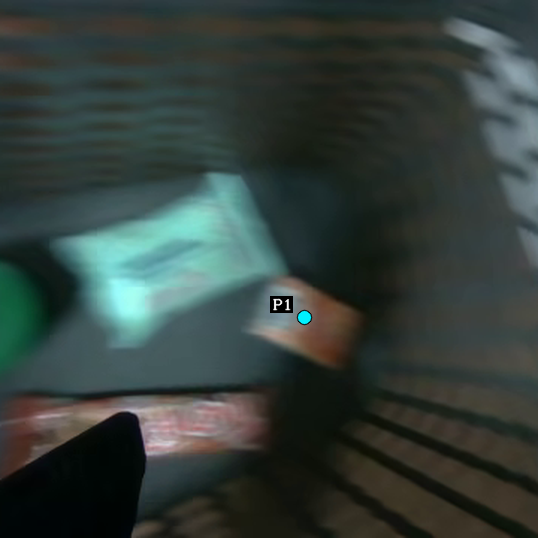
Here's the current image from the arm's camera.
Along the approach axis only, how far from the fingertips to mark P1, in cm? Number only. 27.4
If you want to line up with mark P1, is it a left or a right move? left
